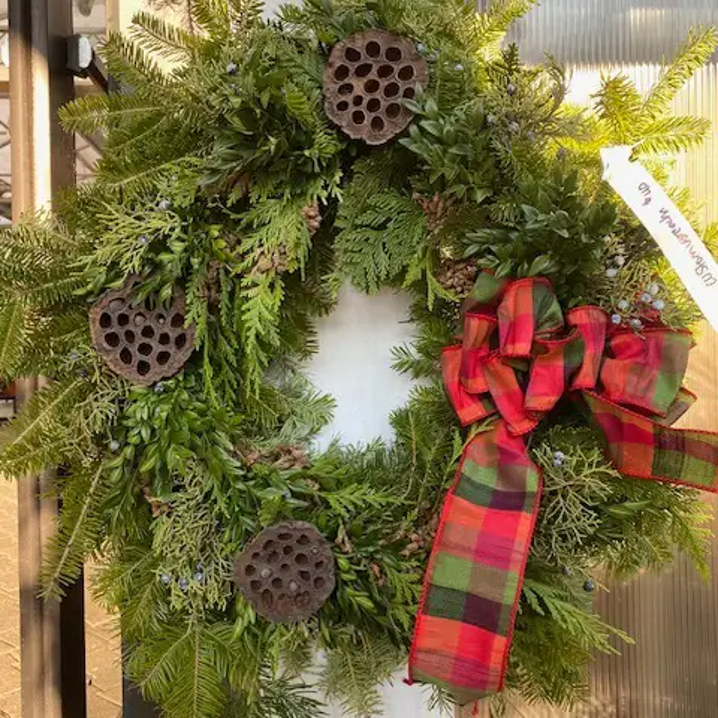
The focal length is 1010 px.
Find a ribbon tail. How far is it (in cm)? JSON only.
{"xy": [477, 567], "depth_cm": 67.2}
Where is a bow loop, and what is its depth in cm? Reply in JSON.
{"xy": [646, 370], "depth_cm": 67.0}
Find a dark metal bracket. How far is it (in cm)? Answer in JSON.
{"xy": [89, 63], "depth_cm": 88.8}
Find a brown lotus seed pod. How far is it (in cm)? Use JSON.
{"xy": [373, 84], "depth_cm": 67.6}
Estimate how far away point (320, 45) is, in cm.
70.0
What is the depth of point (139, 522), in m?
0.73
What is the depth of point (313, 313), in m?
0.76
